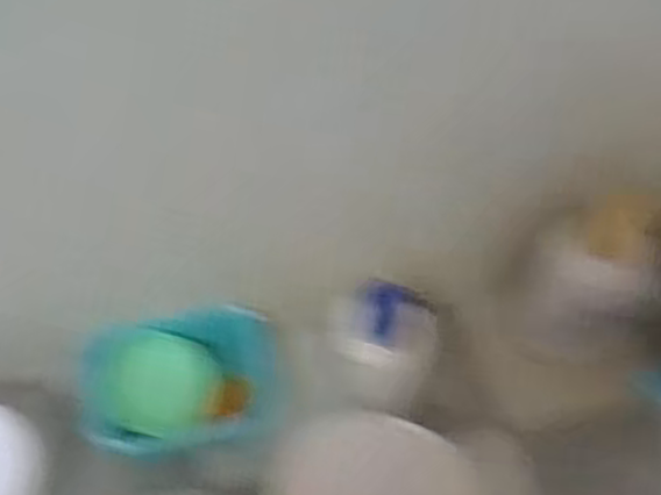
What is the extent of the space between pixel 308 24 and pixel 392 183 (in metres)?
0.211

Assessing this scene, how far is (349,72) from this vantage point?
113.2 cm

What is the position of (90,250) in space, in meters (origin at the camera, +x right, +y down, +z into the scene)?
(-0.264, 0.002, 0.998)

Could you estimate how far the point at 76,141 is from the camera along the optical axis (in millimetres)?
963

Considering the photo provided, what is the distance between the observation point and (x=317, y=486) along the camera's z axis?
29.66 inches

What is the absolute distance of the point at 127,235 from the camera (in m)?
1.028

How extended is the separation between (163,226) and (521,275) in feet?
1.381

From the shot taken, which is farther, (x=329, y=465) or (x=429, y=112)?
(x=429, y=112)

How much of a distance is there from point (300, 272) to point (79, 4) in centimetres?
40.2

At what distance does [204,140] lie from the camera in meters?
1.071

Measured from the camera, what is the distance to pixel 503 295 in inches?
44.46

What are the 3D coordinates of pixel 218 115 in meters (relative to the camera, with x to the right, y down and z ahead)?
(-0.131, -0.152, 1.074)

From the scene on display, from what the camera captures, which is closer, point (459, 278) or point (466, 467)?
point (466, 467)

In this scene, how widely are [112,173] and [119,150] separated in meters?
0.026

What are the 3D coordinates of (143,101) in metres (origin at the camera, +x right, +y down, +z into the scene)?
(-0.207, -0.162, 1.021)

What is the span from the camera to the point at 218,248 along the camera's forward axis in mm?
1090

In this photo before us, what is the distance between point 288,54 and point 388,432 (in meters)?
0.517

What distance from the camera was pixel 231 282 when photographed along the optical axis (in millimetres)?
1094

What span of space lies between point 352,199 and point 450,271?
0.146 m

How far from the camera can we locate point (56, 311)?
975 mm
